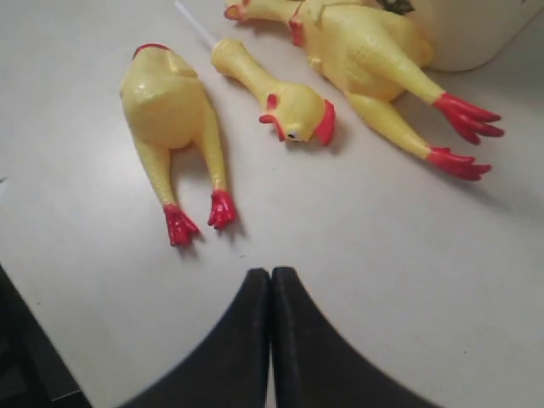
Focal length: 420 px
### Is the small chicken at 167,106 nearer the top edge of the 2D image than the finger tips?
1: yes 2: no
1

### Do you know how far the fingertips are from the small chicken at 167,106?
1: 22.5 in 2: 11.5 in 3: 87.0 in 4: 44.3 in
2

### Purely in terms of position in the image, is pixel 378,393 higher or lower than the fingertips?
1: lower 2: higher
1

